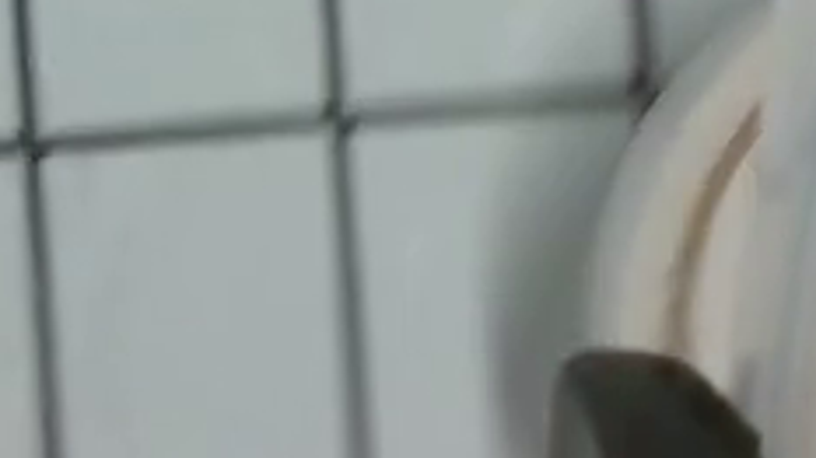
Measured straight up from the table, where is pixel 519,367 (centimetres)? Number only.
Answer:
0.0
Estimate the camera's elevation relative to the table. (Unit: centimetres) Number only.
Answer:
27.4
